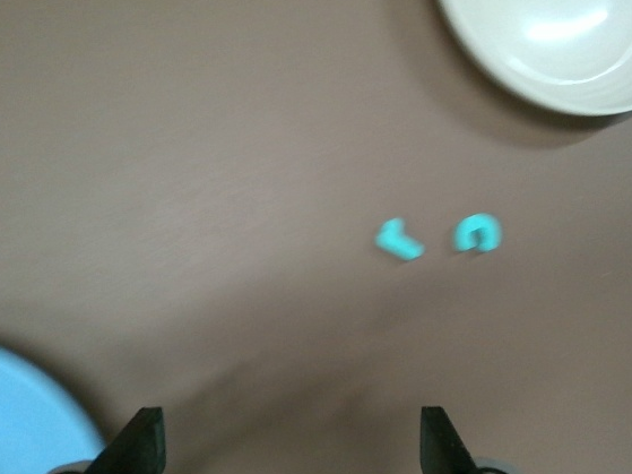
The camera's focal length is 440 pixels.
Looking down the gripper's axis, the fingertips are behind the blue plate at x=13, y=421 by 0.048 metres.
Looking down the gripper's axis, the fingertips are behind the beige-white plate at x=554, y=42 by 0.132 metres.
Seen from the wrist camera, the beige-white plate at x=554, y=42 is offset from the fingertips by 0.160 metres to the right.
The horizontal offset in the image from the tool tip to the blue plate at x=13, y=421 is 0.142 metres to the left.
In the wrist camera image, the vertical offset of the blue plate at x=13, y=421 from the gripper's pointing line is 0.027 metres down.
